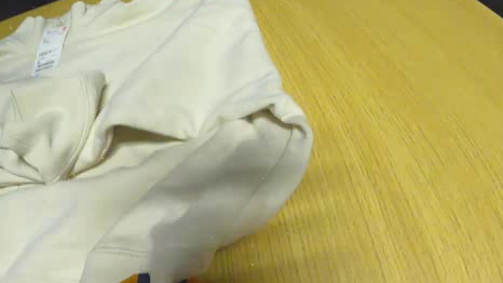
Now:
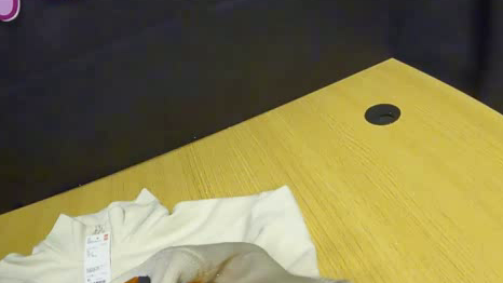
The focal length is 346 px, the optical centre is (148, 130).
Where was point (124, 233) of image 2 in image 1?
[82, 23]
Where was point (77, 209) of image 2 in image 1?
[45, 13]
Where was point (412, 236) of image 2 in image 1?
[354, 39]
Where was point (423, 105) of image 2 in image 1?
out of view
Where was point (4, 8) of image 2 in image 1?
out of view
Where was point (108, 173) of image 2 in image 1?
out of view
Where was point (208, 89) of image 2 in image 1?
out of view
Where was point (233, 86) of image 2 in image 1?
out of view
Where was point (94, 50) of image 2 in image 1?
out of view
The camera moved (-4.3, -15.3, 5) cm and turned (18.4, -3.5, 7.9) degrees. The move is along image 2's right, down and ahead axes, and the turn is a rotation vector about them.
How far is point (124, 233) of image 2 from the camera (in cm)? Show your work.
Match in image 1: (82, 23)
Lens distortion: too large to triangulate
Estimated depth ~ 44.5 cm
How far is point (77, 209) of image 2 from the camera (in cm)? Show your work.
Match in image 1: (45, 13)
Lens distortion: too large to triangulate
Estimated depth ~ 55.4 cm
